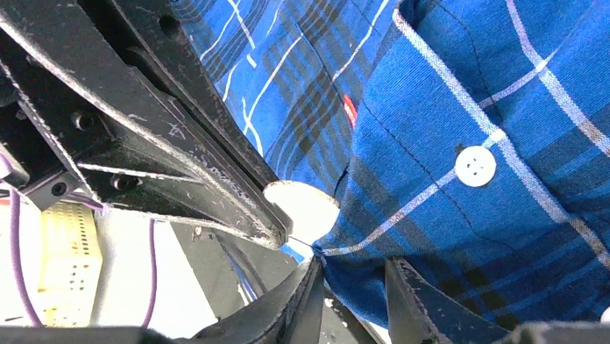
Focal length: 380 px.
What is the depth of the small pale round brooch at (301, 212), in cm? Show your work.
Real span: about 2.6 cm
Endpoints: (271, 182), (323, 234)
Span in the image = sqrt((323 - 271)^2 + (234 - 182)^2) = 74 px
Depth = focal length * real span / span in the image = 380 * 2.6 / 74 = 13.4 cm
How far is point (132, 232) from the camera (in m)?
0.561
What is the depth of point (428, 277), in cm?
13.8
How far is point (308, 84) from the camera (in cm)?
23.2
